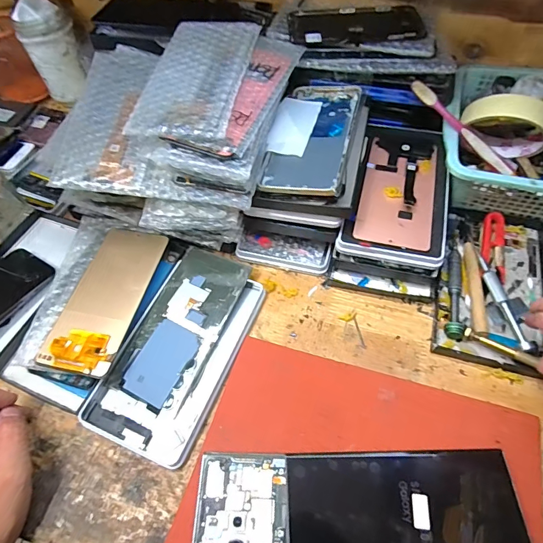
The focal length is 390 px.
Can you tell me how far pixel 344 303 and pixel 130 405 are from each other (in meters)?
0.221

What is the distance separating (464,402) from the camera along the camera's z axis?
1.084ft

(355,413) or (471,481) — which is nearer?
(471,481)

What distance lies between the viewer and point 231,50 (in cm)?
36.9

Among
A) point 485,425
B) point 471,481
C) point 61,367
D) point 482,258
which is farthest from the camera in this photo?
point 482,258

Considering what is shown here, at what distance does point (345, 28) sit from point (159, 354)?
14.82 inches

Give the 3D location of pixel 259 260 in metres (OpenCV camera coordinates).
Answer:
(-0.012, -0.012, 0.416)

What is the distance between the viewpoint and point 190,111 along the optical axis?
325mm

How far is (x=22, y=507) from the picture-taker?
289 millimetres

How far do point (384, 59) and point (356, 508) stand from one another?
0.412 m

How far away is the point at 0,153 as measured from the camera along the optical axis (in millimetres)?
544

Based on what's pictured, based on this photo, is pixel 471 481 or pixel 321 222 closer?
pixel 471 481

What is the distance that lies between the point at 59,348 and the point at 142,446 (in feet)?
0.384

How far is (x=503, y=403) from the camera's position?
13.04 inches

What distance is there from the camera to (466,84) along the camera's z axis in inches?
18.50

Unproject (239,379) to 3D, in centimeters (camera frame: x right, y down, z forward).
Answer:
(-2.9, 9.8, 35.5)

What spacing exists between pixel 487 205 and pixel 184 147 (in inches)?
12.29

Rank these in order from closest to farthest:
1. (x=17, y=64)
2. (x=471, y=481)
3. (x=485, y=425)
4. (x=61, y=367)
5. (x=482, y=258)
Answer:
1. (x=471, y=481)
2. (x=485, y=425)
3. (x=61, y=367)
4. (x=482, y=258)
5. (x=17, y=64)

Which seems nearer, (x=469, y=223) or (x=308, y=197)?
(x=308, y=197)

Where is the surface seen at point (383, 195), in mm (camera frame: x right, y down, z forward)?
(114, -77, 403)

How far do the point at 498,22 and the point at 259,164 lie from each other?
12.14 inches

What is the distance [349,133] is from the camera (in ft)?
1.275

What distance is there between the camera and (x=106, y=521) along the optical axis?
302 millimetres
